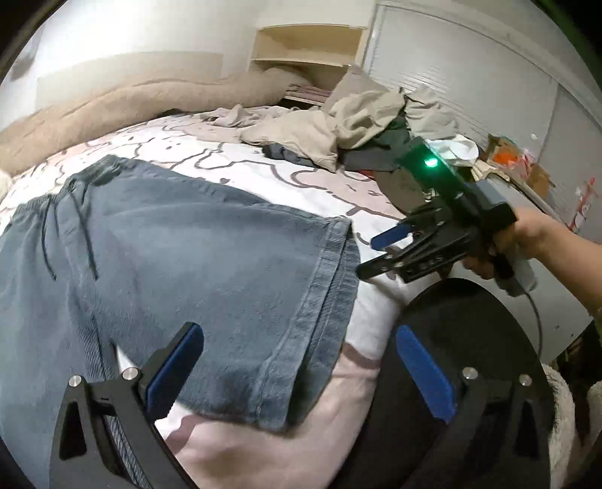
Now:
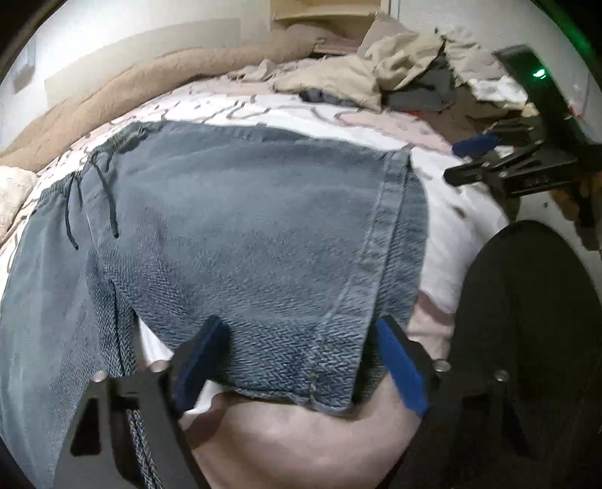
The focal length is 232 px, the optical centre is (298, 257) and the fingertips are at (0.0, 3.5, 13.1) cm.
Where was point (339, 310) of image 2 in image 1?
[277, 357]
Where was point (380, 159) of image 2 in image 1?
[324, 227]
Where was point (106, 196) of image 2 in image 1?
[82, 232]
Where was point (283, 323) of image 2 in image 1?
[235, 364]
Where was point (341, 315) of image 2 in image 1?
[278, 361]
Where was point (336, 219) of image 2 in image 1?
[281, 282]
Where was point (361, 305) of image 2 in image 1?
[294, 354]
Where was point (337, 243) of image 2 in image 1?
[279, 303]
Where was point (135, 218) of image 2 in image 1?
[112, 263]
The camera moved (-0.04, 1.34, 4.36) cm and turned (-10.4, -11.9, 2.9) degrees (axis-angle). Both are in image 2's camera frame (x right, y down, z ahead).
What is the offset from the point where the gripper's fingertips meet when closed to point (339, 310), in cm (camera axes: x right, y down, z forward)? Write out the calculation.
Same point in image 1: (277, 357)
Lens distortion: too large to triangulate
Depth by eye ~ 12.2 cm
Right of the camera ~ 2.3 cm
Down from the camera ~ 2.9 cm
From the fingertips = (right, down, depth) - fingertips = (2.3, 2.9, 12.2) - (0.0, 3.5, 13.1) = (2.3, -0.6, -0.9) cm
Between the fingers? maybe
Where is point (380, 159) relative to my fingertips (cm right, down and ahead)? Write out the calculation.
Same point in image 1: (324, 227)
Lens distortion: too large to triangulate
Depth by eye ~ 22.3 cm
Right of the camera ~ 8.9 cm
Down from the camera ~ -10.6 cm
From the fingertips = (right, down, depth) - fingertips = (8.9, -10.6, 22.3) - (0.0, 3.5, 13.1) = (8.9, -14.1, 9.2) cm
Between the fingers? no
